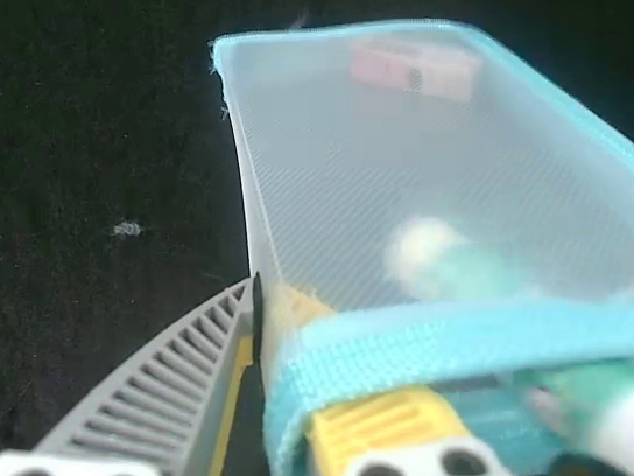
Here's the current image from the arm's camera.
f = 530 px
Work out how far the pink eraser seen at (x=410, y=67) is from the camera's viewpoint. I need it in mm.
250
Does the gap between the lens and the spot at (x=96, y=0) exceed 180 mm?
yep
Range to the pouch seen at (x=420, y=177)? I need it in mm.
200
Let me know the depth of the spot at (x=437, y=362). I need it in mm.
98
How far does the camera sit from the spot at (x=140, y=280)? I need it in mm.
276
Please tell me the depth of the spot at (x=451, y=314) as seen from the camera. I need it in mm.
106
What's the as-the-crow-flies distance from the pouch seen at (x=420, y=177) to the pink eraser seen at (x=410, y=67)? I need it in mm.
77
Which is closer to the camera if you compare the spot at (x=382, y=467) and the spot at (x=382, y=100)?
spot at (x=382, y=467)
